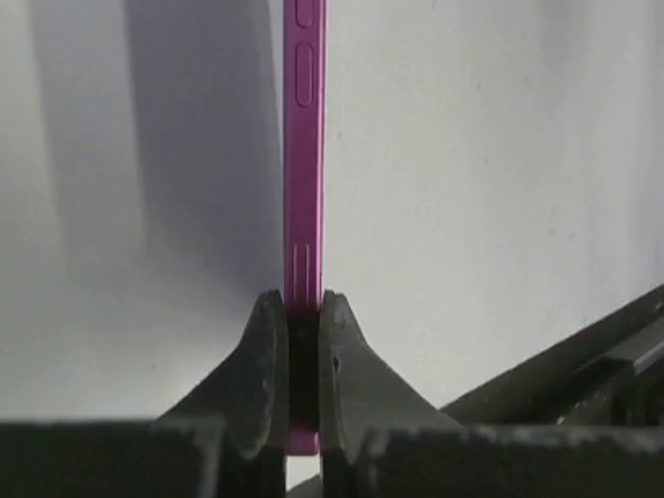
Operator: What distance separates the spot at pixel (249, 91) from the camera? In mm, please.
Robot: 183
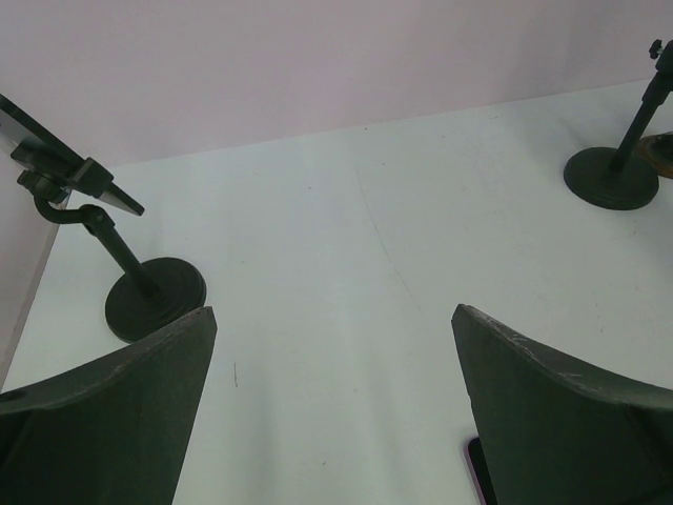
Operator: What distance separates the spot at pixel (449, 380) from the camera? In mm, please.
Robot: 397
